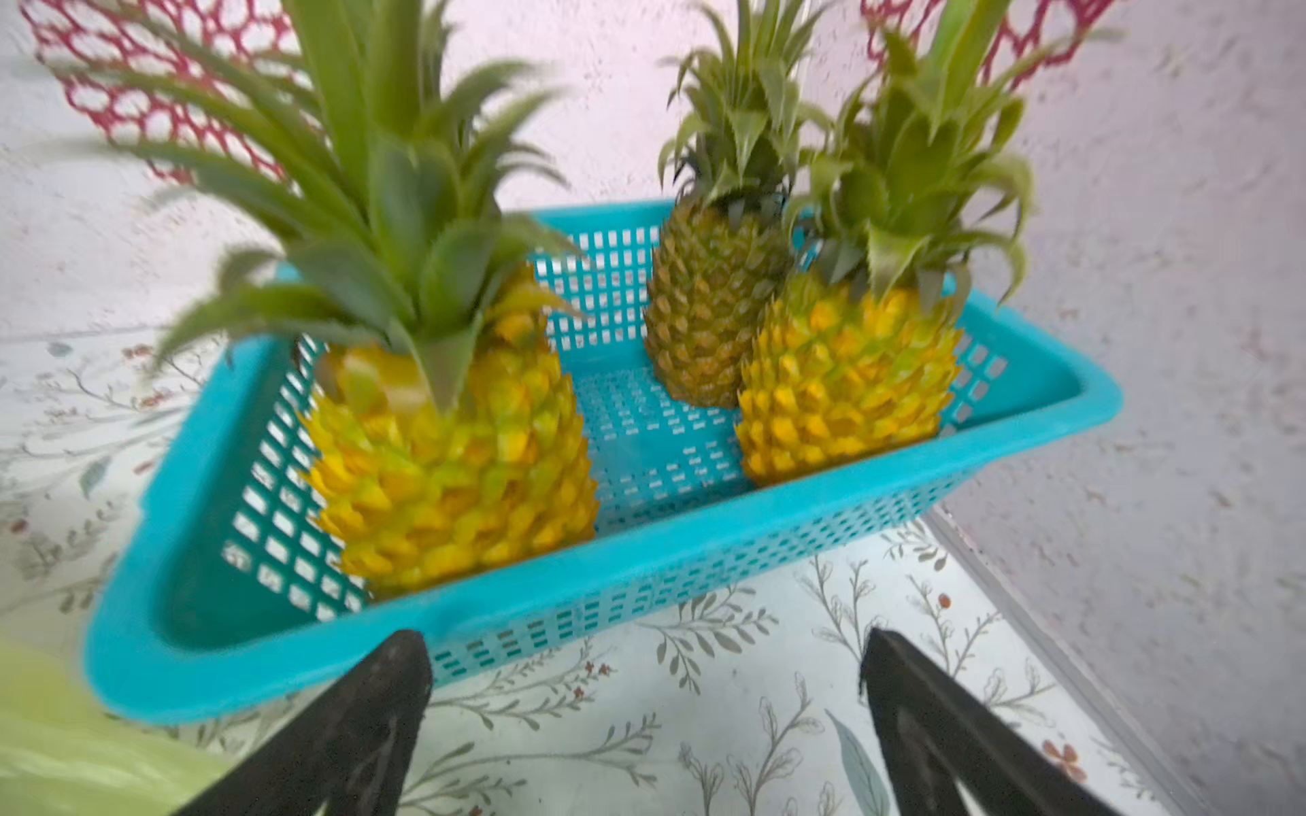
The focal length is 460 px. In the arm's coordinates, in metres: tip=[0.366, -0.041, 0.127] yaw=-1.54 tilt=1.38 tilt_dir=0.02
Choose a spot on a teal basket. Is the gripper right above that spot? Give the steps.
Teal basket: at (637, 565)
Where the gripper would land: below the image
Offset right in the image ~ -0.004 m
Offset up in the image ~ 0.027 m
Image right, in the arm's axes = (cos(yaw), sin(yaw)) = (cos(-1.54), sin(-1.54)) = (0.031, -1.000)
Image up, in the arm's axes = (-sin(yaw), cos(yaw)) = (1.000, 0.031)
Move = offset right * image right + offset up * image up = -0.004 * (0.031, -1.000) + 0.027 * (1.000, 0.031) = (0.027, 0.005) m
Goal = tip + move = (0.366, -0.041) + (0.027, 0.005) = (0.393, -0.036) m
Length of the move = sqrt(0.027**2 + 0.005**2) = 0.027 m
Lined up (within 0.02 m)? 0.027 >= 0.02, so no
